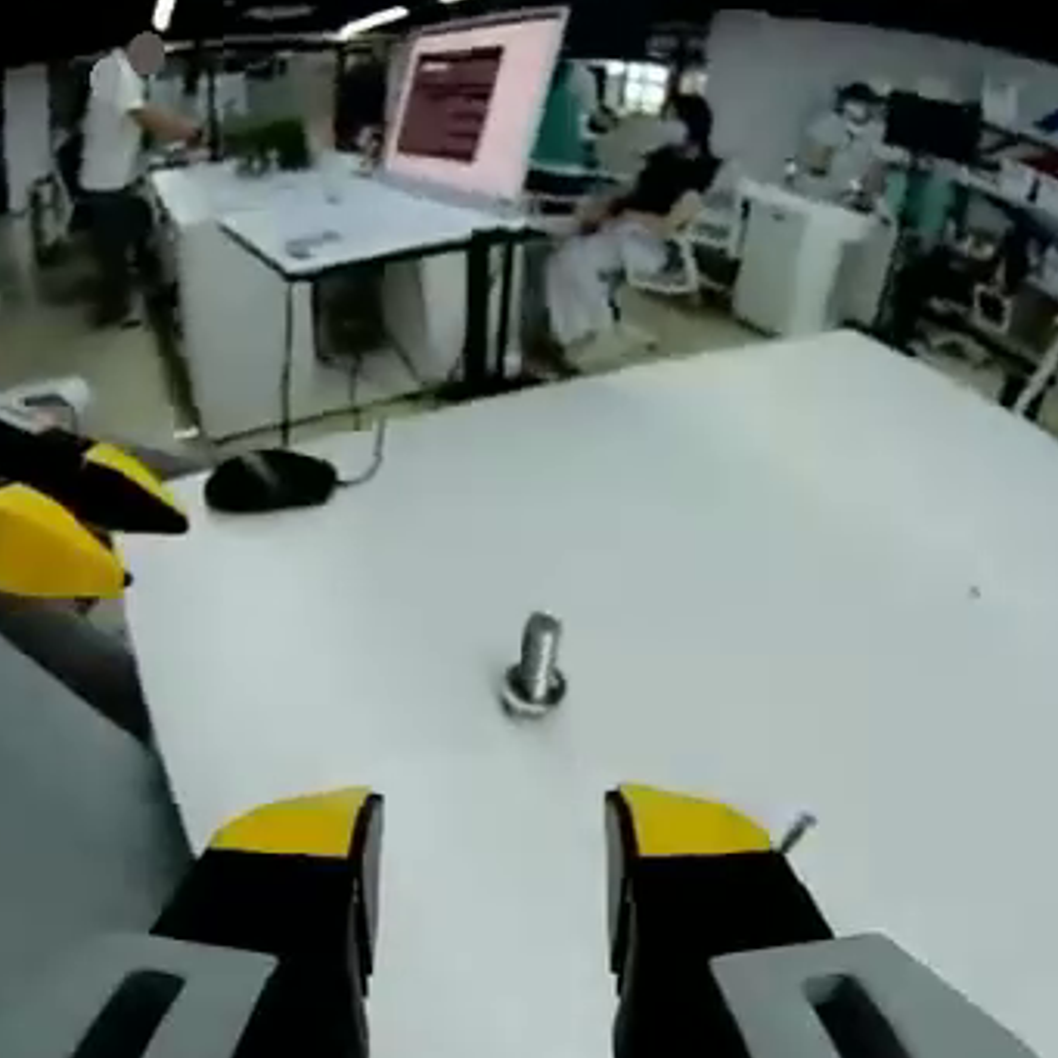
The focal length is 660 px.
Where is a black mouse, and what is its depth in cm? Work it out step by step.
Pixel: (252, 482)
Edge pixels: (207, 488), (333, 471)
Size in pixels = sqrt((333 - 207)**2 + (488 - 471)**2) = 127 px
Physical size ~ 10.7 cm
Distance = focal length * physical size / size in pixels = 660 * 10.7 / 127 = 55.6 cm
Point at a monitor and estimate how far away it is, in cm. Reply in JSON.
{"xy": [473, 72], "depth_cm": 68.8}
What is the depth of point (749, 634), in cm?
41.8
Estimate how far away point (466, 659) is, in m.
0.40
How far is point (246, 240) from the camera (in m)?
0.67
